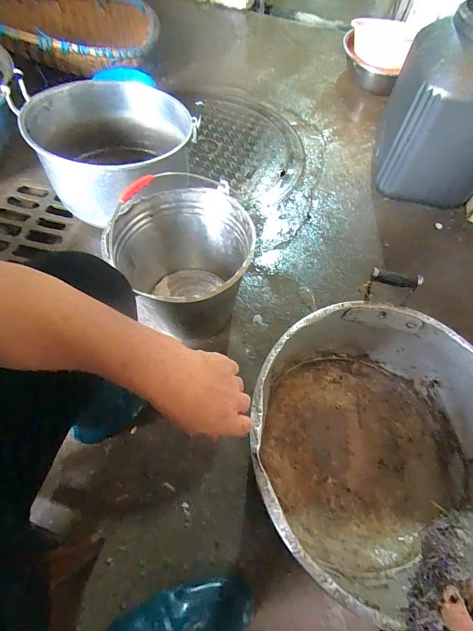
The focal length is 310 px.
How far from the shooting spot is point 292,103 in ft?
4.357

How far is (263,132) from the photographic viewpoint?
134.1cm

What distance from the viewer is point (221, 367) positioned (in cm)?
32.0

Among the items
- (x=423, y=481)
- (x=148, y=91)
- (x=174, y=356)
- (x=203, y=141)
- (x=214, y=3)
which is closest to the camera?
(x=174, y=356)

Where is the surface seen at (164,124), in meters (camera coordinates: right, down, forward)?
(-0.224, -0.610, 0.987)

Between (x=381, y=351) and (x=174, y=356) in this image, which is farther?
(x=381, y=351)

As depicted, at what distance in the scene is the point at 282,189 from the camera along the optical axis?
114.2cm

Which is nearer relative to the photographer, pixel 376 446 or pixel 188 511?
pixel 188 511

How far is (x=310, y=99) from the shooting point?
4.325 feet

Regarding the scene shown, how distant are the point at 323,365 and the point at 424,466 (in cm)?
29.7

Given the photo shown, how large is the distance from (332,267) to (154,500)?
2.499 ft

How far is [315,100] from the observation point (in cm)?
134.4

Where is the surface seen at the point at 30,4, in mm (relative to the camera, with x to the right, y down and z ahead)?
(-875, -1334, 1342)

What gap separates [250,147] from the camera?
126.6 centimetres

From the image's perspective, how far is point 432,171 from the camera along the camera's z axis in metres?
0.948

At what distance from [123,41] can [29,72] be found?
0.513 metres

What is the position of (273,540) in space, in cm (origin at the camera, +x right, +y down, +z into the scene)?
(7.6, 43.5, 62.1)

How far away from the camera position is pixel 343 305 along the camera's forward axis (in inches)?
22.99

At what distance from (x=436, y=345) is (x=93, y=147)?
115.3 cm

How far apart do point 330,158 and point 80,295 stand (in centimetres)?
117.7

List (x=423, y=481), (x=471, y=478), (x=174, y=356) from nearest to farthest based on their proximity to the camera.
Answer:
(x=174, y=356) → (x=471, y=478) → (x=423, y=481)

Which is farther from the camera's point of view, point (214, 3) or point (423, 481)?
point (214, 3)

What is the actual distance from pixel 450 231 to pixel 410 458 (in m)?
0.775
